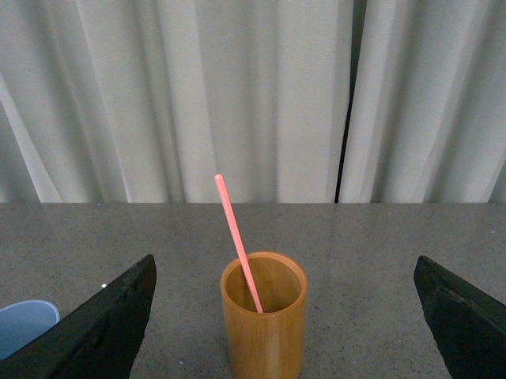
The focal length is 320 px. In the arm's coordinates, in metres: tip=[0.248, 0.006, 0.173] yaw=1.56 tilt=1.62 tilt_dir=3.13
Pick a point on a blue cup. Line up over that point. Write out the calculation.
Blue cup: at (23, 326)
Spot straight below the gripper: below the image
Offset right in the image ≈ -0.241 m
Offset up in the image ≈ 0.136 m
Image right, in the arm's axes = (cos(yaw), sin(yaw)) = (cos(1.56), sin(1.56)) = (0.011, 1.000)
Image up, in the arm's axes = (-sin(yaw), cos(yaw)) = (-1.000, 0.011)
Move = offset right × image right + offset up × image up = -0.241 × (0.011, 1.000) + 0.136 × (-1.000, 0.011) = (-0.139, -0.240) m
New position = tip + move = (0.248, 0.006) + (-0.139, -0.240) = (0.109, -0.234) m
Distance to move = √((-0.139)² + (-0.240)²) = 0.277 m
Lined up before moving (within 0.02 m)? 0.277 ≥ 0.02, so no
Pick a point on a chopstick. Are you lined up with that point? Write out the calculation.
Chopstick: at (237, 243)
Spot straight below the gripper: below the image
Offset right in the image ≈ -0.028 m
Offset up in the image ≈ 0.179 m
Image right, in the arm's axes = (cos(yaw), sin(yaw)) = (cos(1.56), sin(1.56)) = (0.011, 1.000)
Image up, in the arm's axes = (-sin(yaw), cos(yaw)) = (-1.000, 0.011)
Move = offset right × image right + offset up × image up = -0.028 × (0.011, 1.000) + 0.179 × (-1.000, 0.011) = (-0.179, -0.026) m
New position = tip + move = (0.248, 0.006) + (-0.179, -0.026) = (0.069, -0.020) m
Distance to move = √((-0.179)² + (-0.026)²) = 0.181 m
Lined up (within 0.02 m)? 0.181 ≥ 0.02, so no
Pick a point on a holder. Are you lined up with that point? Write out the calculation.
Holder: at (263, 323)
Spot straight below the gripper: below the image
Offset right in the image ≈ -0.004 m
Offset up in the image ≈ 0.108 m
Image right, in the arm's axes = (cos(yaw), sin(yaw)) = (cos(1.56), sin(1.56)) = (0.011, 1.000)
Image up, in the arm's axes = (-sin(yaw), cos(yaw)) = (-1.000, 0.011)
Move = offset right × image right + offset up × image up = -0.004 × (0.011, 1.000) + 0.108 × (-1.000, 0.011) = (-0.108, -0.003) m
New position = tip + move = (0.248, 0.006) + (-0.108, -0.003) = (0.140, 0.003) m
Distance to move = √((-0.108)² + (-0.003)²) = 0.108 m
Lined up (within 0.02 m)? 0.108 ≥ 0.02, so no
